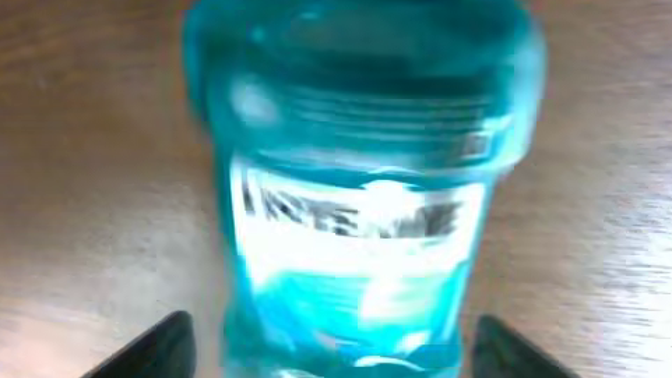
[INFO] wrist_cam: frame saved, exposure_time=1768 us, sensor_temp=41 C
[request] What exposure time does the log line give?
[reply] The log line gives an exposure time of 1768 us.
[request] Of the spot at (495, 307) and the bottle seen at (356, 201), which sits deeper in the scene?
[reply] spot at (495, 307)
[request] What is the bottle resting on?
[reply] It is resting on a brown, wood-look surface.
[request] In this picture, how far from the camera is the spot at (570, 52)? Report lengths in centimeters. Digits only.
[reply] 10.5
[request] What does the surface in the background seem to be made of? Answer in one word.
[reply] Wood
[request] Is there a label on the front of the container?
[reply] Yes, there is a label on the front of it.
